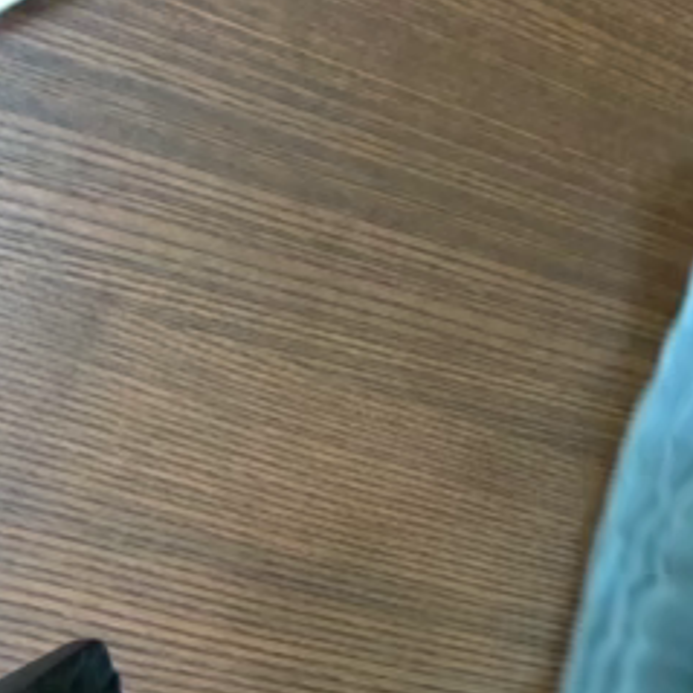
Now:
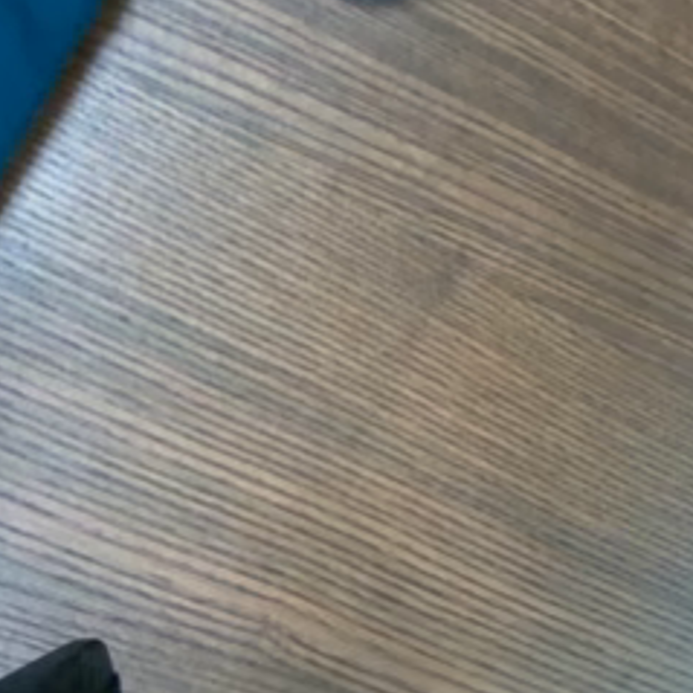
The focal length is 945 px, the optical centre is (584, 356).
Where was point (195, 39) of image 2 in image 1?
out of view
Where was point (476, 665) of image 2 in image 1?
out of view
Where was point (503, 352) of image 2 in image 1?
[169, 387]
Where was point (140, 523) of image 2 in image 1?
out of view
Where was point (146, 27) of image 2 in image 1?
out of view
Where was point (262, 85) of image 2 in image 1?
out of view
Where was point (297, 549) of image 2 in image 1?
out of view
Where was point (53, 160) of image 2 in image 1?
out of view
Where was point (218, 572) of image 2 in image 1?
out of view
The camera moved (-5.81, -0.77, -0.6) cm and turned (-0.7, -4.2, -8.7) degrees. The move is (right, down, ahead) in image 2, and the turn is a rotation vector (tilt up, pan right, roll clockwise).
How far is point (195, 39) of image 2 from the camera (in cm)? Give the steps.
In image 1: out of view, so can't triangulate
Estimated depth ~ 19.8 cm
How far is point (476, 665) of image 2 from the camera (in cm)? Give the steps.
In image 1: out of view, so can't triangulate
Estimated depth ~ 22.9 cm
